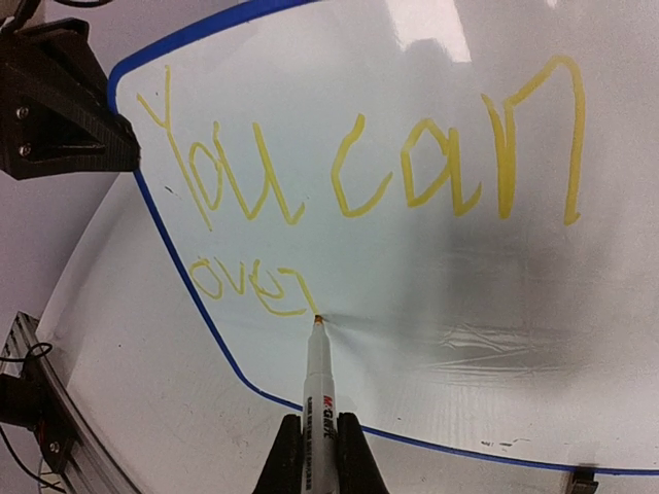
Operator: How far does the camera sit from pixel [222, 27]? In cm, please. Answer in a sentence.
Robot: Pixel [222, 27] lies at roughly 8.7 cm from the camera.
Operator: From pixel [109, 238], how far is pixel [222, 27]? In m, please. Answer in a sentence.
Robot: A straight line from pixel [109, 238] to pixel [222, 27] would be 0.452 m long.
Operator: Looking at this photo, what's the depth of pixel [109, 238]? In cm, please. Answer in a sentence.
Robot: The range from the camera to pixel [109, 238] is 44.3 cm.
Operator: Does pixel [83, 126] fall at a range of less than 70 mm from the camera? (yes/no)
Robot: No.
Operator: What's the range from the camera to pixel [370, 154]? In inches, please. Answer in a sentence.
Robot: Pixel [370, 154] appears at a camera distance of 3.7 in.
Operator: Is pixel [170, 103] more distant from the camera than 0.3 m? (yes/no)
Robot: No.
